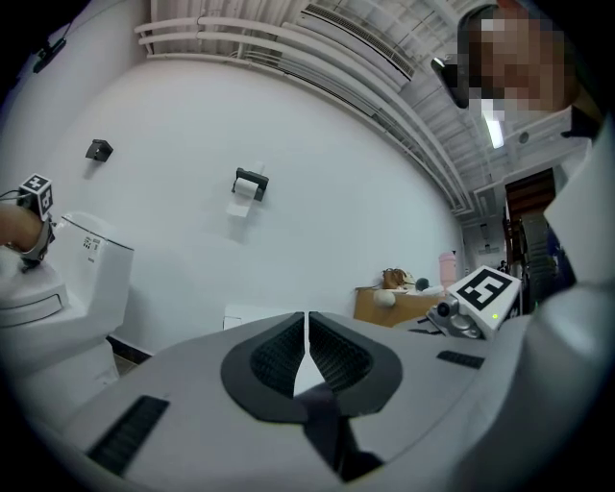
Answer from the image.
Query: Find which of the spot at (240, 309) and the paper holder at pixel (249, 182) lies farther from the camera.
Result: The paper holder at pixel (249, 182).
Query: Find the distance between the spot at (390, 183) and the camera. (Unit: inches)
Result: 53.1 in.
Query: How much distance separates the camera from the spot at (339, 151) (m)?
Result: 1.096 m.
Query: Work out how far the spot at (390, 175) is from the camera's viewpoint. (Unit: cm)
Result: 138.3 cm.
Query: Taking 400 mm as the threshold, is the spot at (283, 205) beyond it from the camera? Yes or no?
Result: Yes.
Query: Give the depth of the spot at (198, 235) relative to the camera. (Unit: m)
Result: 0.604 m.
